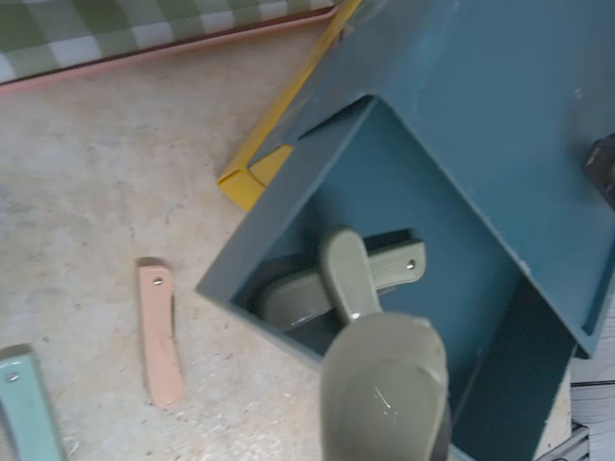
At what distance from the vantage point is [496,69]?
6.38 inches

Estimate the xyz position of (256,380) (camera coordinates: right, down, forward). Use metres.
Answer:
(-0.041, 0.122, 0.345)

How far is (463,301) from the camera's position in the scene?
242 millimetres

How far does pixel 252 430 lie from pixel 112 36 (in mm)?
292

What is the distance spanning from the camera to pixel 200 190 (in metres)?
0.334

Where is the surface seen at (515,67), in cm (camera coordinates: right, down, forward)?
(9.0, -6.6, 16.8)

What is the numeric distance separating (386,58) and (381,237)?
0.297ft

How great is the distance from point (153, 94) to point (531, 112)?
26.1 centimetres

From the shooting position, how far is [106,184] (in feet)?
1.005

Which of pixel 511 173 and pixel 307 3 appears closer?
pixel 511 173

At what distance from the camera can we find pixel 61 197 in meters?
0.295

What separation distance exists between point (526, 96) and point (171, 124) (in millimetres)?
250

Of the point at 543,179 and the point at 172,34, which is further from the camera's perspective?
the point at 172,34

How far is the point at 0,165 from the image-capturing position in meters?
0.282

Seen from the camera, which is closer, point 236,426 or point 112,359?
point 112,359

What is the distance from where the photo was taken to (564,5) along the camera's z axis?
0.603 ft

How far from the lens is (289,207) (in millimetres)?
143
